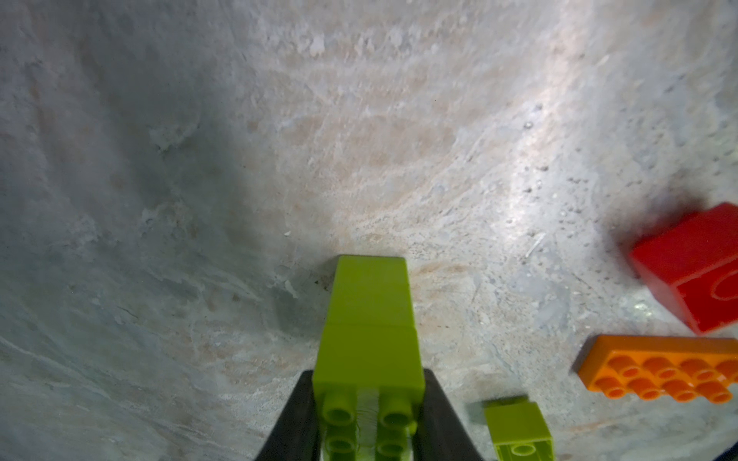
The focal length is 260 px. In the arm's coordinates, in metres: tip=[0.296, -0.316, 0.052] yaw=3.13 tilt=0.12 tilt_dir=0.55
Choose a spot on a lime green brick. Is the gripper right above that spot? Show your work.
Lime green brick: at (369, 355)
Where the gripper would land: (364, 381)
Offset right in the image ~ 0.003 m
Offset up in the image ~ 0.024 m
Image right, in the arm's axes = (cos(yaw), sin(yaw)) = (cos(3.13), sin(3.13)) = (-1.000, 0.012)
Image up, in the arm's axes = (-sin(yaw), cos(yaw)) = (-0.012, -1.000)
Move = offset right * image right + offset up * image up = 0.003 * (-1.000, 0.012) + 0.024 * (-0.012, -1.000) = (-0.003, -0.024) m
Goal = tip + move = (0.296, -0.316) + (-0.003, -0.024) = (0.293, -0.340) m
Length of the move = sqrt((-0.003)**2 + (-0.024)**2) = 0.024 m
Lined up (within 0.02 m)? 0.024 >= 0.02, so no
